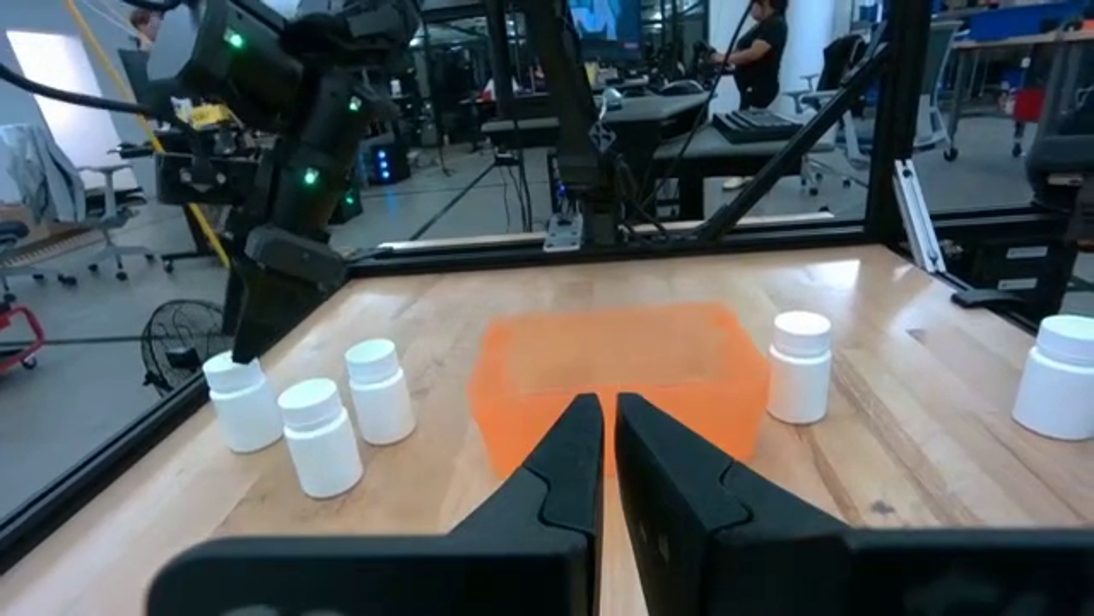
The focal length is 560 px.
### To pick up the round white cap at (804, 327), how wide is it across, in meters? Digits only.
0.034

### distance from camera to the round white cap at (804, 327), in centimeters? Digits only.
36.9

